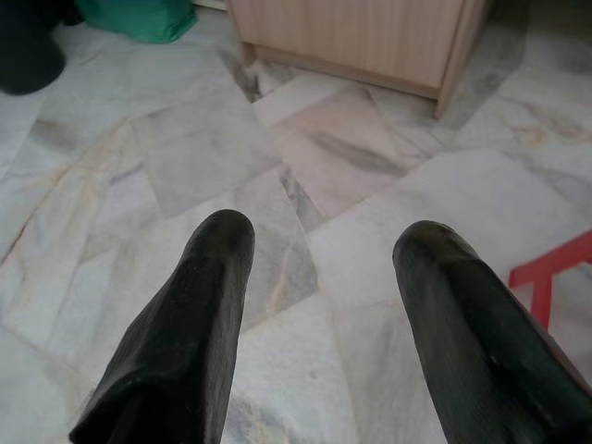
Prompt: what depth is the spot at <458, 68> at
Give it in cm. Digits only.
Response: 83.2

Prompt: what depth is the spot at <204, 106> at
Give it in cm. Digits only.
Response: 102.9

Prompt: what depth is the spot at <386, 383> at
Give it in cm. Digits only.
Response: 65.2

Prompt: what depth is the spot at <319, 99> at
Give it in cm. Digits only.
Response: 99.0

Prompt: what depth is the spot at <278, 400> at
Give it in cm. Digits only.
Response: 65.9

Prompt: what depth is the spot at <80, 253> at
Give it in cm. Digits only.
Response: 86.3

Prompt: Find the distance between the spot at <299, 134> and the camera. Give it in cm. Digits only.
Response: 94.2

